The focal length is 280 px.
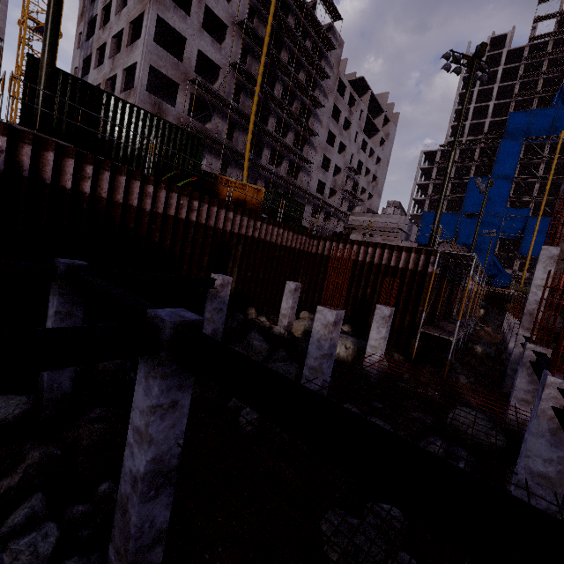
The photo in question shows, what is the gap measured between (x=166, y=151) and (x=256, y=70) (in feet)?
90.3

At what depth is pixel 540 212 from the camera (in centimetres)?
5566

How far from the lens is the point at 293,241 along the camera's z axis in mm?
18062

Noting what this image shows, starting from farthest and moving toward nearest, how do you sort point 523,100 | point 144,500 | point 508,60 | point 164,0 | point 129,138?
1. point 508,60
2. point 523,100
3. point 164,0
4. point 129,138
5. point 144,500

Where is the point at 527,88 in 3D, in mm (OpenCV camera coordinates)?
(57005, -44929, 65500)

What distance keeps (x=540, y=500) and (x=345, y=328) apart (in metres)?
11.5

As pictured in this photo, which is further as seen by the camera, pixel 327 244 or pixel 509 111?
pixel 509 111

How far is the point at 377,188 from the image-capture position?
6438cm

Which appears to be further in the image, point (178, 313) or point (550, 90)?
point (550, 90)

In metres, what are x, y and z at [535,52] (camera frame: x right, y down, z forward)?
(58.29, -52.81, 64.88)

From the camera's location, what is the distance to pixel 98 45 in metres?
29.6

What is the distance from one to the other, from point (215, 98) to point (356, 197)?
113ft

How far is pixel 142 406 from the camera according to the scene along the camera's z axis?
13.8 ft

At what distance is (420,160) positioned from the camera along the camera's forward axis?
71812 millimetres

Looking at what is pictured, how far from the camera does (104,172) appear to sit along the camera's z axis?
9336 millimetres

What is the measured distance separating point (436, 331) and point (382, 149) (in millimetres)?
60795

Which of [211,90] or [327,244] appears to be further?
[211,90]

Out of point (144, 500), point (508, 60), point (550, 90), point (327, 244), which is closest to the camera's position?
point (144, 500)

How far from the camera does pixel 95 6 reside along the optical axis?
101ft

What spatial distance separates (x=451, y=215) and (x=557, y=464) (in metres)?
72.0

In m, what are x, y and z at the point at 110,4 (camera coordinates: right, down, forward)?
(-17.48, -28.27, 28.77)

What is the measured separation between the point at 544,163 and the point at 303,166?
52.9 meters

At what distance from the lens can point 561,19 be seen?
6438 cm
